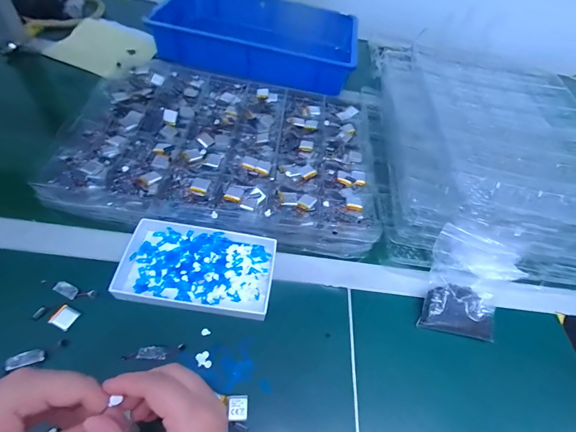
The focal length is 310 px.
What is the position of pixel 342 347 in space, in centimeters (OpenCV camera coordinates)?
(6.4, 15.5, 36.1)

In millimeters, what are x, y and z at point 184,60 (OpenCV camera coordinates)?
(-219, -328, 650)

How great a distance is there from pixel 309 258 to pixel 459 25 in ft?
6.884

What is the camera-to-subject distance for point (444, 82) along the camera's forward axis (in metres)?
0.574

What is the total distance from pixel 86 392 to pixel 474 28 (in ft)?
7.833

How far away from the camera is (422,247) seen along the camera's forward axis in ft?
1.468

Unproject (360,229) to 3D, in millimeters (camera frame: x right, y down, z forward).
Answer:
(94, 17, 399)

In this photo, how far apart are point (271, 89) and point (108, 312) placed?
0.441 meters

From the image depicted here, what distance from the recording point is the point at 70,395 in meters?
0.208

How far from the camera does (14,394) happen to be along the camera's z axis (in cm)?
19.6

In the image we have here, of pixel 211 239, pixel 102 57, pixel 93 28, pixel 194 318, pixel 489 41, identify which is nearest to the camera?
pixel 194 318

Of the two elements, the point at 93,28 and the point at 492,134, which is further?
the point at 93,28

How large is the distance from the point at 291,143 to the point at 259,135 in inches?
2.08

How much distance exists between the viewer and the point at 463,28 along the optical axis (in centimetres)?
184.5

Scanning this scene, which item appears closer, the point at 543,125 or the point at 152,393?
the point at 152,393

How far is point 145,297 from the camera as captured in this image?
34.8 cm

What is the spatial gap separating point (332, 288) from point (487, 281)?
207mm

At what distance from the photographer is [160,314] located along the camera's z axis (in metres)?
0.346

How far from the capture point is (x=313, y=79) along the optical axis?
0.683 metres

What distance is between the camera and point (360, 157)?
49.1 centimetres

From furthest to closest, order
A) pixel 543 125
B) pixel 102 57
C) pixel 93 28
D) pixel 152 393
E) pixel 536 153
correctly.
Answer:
1. pixel 102 57
2. pixel 93 28
3. pixel 543 125
4. pixel 536 153
5. pixel 152 393

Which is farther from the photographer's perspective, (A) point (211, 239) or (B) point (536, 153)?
(B) point (536, 153)

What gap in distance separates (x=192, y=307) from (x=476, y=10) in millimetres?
2282
